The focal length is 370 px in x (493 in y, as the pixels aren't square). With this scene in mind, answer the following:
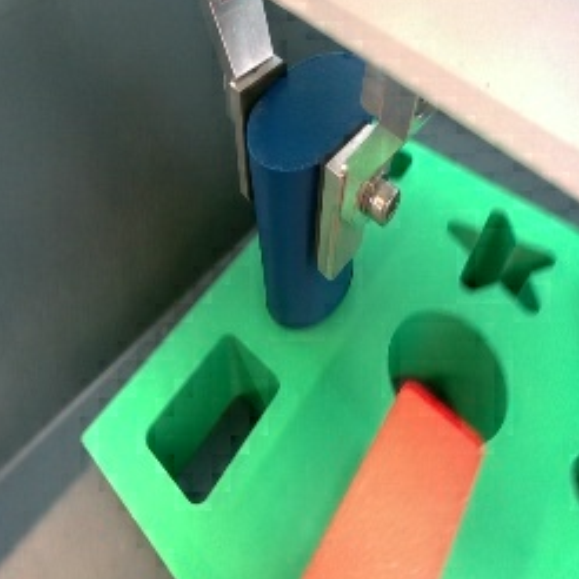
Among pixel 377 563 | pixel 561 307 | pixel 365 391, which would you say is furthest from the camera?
pixel 561 307

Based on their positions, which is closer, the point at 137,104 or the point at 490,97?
the point at 490,97

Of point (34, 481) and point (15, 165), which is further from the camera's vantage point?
point (34, 481)

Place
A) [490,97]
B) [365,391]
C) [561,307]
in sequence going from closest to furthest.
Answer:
1. [490,97]
2. [365,391]
3. [561,307]

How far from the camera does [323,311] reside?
17.5 cm

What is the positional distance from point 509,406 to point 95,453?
6.98 inches

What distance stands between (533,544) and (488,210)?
0.449ft

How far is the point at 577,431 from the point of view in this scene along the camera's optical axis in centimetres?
15.6

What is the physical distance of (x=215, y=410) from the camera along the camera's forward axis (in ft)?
0.66

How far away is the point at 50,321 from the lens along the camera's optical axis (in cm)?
19.5

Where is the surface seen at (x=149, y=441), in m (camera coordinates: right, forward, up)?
(-0.061, 0.158, -0.050)

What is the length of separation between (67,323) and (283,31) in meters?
0.20

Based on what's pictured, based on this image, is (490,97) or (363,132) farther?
(363,132)

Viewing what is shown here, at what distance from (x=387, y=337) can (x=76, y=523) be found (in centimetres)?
17.1

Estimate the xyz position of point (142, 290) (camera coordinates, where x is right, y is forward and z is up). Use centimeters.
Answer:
(-9.4, 23.1, -0.1)

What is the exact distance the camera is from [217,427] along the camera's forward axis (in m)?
0.21

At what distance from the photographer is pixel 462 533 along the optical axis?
0.450ft

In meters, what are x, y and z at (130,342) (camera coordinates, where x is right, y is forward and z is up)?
(-0.102, 0.234, -0.026)

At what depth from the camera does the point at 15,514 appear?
0.18m

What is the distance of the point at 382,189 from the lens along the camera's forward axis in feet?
0.37

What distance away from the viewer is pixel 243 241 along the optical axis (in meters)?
0.28

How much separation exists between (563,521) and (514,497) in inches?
0.66

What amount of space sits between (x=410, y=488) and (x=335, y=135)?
0.266ft
